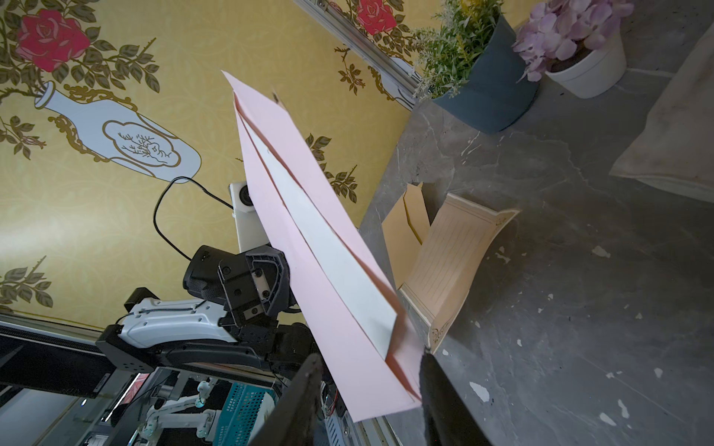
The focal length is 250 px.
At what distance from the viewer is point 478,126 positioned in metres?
0.421

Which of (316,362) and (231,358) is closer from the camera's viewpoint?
(316,362)

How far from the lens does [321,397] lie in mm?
536

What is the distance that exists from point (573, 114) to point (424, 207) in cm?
25.6

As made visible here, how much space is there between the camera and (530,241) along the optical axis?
0.298 m

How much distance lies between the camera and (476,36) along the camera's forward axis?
0.324 m

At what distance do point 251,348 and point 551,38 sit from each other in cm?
58.5

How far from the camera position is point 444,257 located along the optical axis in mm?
405

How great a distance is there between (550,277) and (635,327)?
0.073m

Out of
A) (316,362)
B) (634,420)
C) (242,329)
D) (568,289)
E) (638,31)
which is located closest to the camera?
(316,362)

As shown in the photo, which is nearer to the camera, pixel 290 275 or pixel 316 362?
pixel 316 362

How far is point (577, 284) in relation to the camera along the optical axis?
0.797ft

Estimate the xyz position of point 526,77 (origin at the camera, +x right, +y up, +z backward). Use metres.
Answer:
(0.229, 0.196, -0.357)

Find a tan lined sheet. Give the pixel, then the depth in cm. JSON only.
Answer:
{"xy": [452, 255], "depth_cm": 39.2}

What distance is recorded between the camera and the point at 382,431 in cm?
36.9

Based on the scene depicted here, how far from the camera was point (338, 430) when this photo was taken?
0.450 m

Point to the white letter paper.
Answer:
(320,231)

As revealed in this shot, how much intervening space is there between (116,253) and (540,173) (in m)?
0.906

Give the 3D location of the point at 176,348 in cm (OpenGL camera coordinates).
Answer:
(-32.4, -19.8, -43.0)
